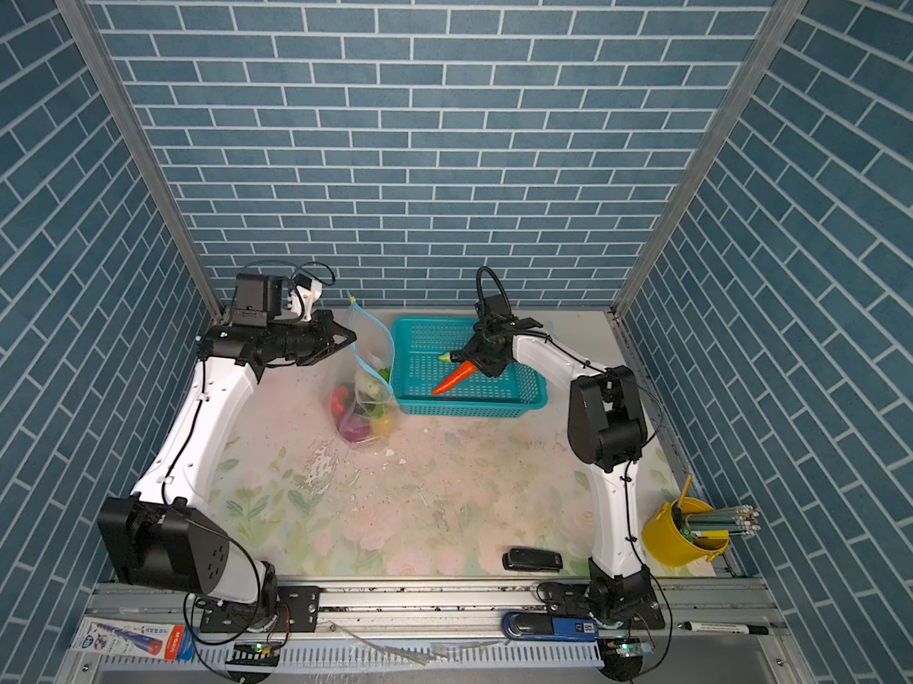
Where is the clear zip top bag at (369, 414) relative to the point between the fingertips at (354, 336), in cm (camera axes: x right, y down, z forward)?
2.0, 15.2, 7.5
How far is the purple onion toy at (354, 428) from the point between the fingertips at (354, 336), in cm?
25.0
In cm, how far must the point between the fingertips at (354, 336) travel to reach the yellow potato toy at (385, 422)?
24.0
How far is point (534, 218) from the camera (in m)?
1.042
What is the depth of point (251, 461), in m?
0.939
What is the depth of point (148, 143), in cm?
89.4
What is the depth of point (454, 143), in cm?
89.7
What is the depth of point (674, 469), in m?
0.947
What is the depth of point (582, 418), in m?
0.587
